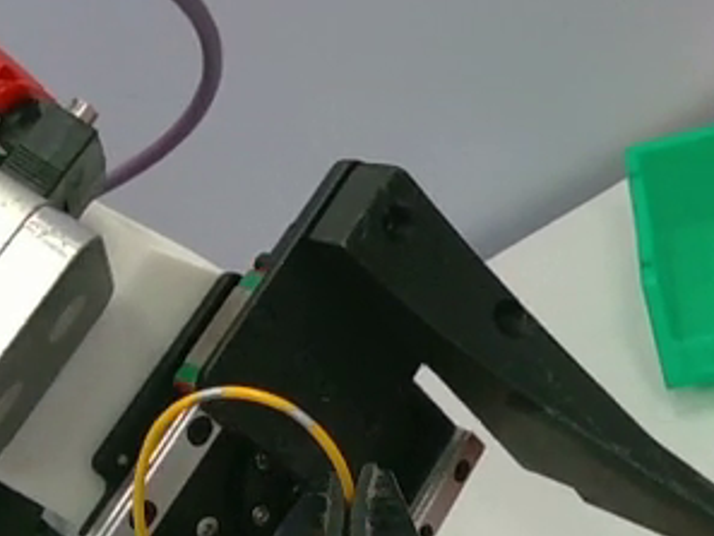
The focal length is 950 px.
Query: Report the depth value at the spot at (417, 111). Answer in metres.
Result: 0.711
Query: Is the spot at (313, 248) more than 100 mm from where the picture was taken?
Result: yes
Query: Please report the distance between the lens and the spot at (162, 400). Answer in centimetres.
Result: 19.3
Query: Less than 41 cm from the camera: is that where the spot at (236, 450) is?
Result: yes
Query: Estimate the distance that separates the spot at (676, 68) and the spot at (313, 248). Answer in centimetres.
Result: 64.2
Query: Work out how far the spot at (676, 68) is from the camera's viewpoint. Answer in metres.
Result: 0.763
